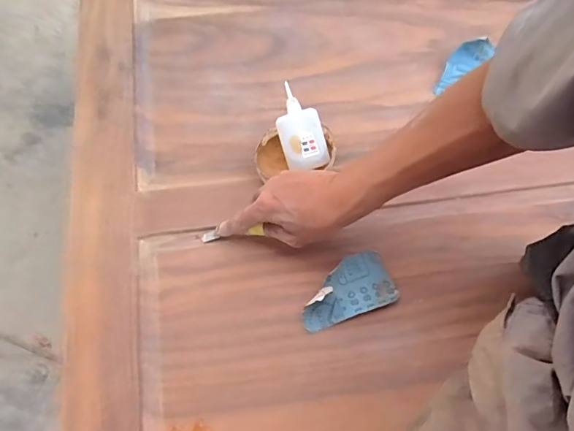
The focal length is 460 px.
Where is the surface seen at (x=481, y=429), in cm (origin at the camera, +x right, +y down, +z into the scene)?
(15.5, 17.0, 36.4)

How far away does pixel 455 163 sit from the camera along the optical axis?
0.400m

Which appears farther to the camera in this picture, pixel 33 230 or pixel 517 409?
pixel 33 230

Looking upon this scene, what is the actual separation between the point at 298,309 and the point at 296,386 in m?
0.082

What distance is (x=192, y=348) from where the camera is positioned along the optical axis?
499 millimetres

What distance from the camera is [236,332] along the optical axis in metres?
0.507

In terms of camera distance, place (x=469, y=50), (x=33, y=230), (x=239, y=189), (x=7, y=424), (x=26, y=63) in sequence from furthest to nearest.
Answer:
1. (x=26, y=63)
2. (x=33, y=230)
3. (x=7, y=424)
4. (x=469, y=50)
5. (x=239, y=189)

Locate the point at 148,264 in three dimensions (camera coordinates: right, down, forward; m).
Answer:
(-0.161, 0.057, 0.534)

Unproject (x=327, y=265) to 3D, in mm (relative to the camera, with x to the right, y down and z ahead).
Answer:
(48, 59, 539)

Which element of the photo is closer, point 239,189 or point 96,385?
point 96,385

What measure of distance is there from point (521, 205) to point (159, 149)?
470 mm

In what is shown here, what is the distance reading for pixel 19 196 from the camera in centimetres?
105.5

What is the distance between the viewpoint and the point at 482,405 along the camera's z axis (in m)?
0.368

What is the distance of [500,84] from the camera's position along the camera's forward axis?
0.317 m

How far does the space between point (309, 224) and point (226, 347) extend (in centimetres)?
16.7

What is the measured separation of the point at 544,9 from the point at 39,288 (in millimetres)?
986

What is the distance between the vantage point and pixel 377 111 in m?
0.634

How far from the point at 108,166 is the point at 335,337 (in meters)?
0.356

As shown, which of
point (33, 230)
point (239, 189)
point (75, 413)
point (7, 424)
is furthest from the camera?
point (33, 230)

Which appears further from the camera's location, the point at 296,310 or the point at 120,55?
the point at 120,55

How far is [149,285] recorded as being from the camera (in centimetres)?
52.6

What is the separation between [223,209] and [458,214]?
0.959 feet

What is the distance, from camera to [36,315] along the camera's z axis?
933mm
